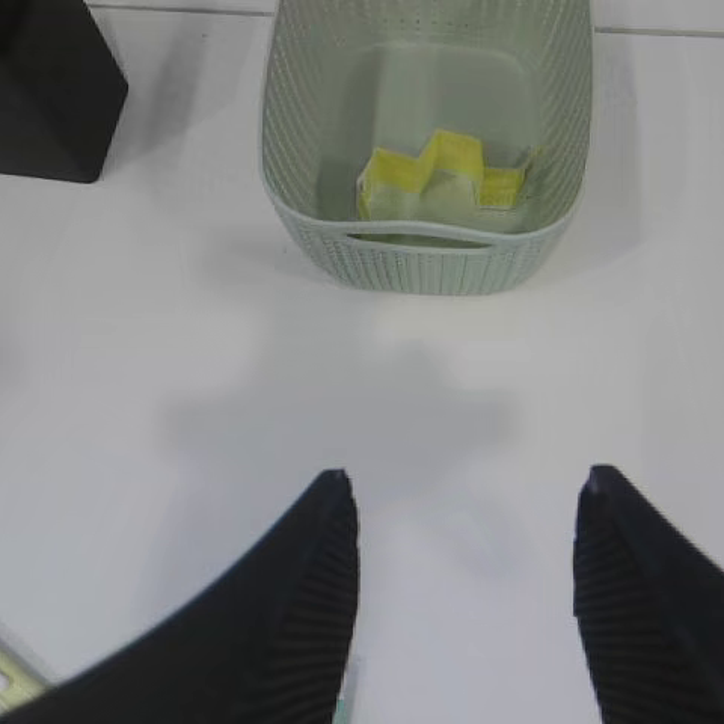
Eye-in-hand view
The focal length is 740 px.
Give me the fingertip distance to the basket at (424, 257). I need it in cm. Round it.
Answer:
23 cm
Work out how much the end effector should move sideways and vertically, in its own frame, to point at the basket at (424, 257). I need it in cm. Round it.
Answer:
1 cm to the left and 4 cm down
